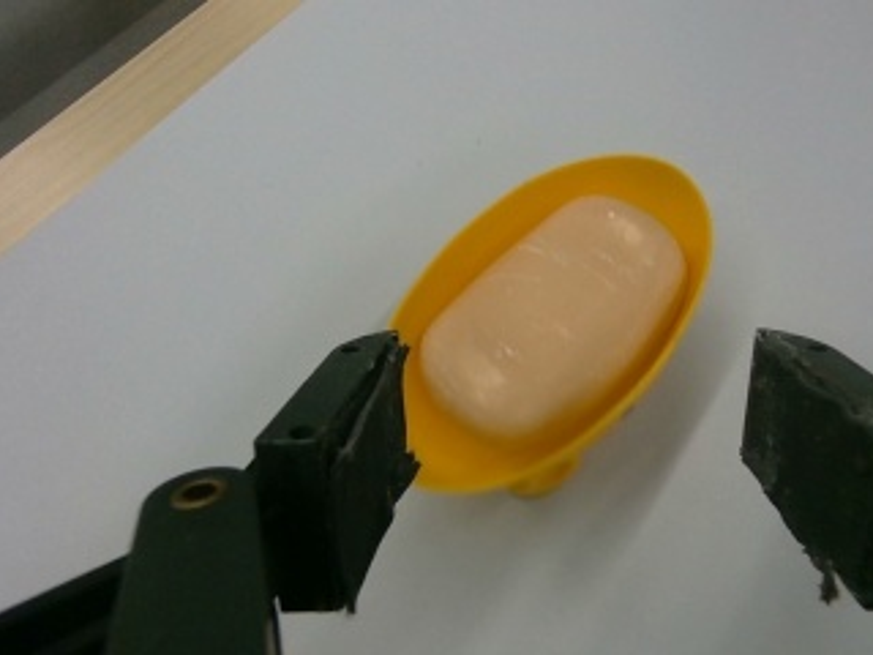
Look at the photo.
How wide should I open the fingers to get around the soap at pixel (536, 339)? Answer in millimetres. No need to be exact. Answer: About 57 mm
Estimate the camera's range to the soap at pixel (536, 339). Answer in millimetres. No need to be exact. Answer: About 186 mm
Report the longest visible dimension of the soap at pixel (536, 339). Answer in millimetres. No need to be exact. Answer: About 92 mm
